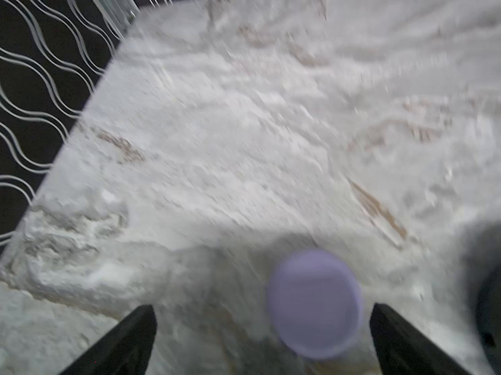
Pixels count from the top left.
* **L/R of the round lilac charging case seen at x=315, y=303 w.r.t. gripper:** right
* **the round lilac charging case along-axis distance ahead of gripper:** 0.8 in
